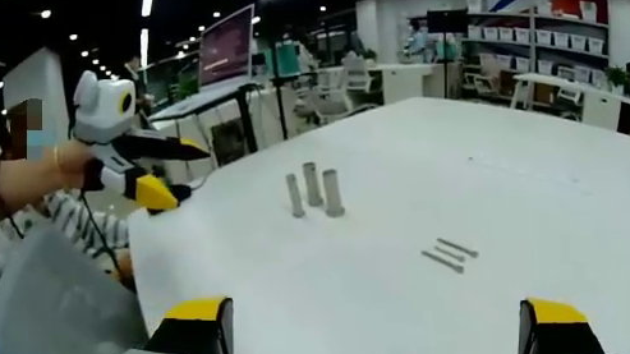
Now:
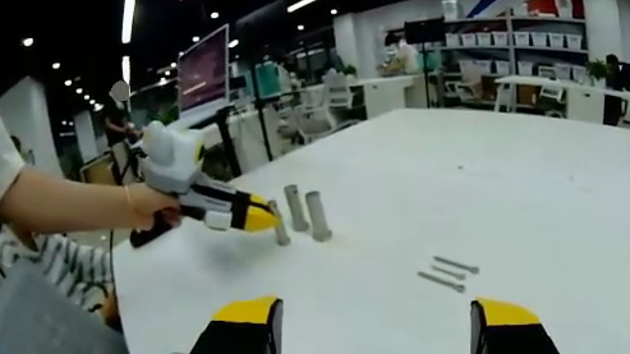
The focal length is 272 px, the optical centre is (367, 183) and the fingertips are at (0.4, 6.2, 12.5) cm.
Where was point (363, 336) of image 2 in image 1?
[367, 306]
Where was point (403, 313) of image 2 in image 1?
[405, 288]
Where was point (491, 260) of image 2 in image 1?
[491, 246]
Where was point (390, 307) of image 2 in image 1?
[394, 281]
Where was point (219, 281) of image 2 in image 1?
[234, 250]
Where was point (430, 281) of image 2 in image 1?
[432, 261]
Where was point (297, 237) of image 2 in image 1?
[311, 211]
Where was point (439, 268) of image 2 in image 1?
[441, 249]
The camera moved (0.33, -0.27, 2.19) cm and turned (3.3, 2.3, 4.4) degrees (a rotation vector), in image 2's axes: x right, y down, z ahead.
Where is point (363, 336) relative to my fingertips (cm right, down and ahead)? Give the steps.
In image 1: (367, 306)
Lens distortion: too large to triangulate
Depth ≈ 20.5 cm
Right of the camera ≈ -0.4 cm
Down from the camera ≈ 13.0 cm
Offset = (right, down, depth) - fingertips = (-0.4, 13.0, 20.5) - (0.4, 6.2, 12.5) = (-0.8, 6.8, 8.0) cm
Between the fingers? no
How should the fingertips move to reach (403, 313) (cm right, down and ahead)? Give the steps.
In image 1: (405, 288)
Lens distortion: too large to triangulate
Depth ≈ 22.3 cm
Right of the camera ≈ 3.2 cm
Down from the camera ≈ 11.7 cm
Offset = (right, down, depth) - fingertips = (3.2, 11.7, 22.3) - (0.4, 6.2, 12.5) = (2.8, 5.5, 9.8) cm
Between the fingers? no
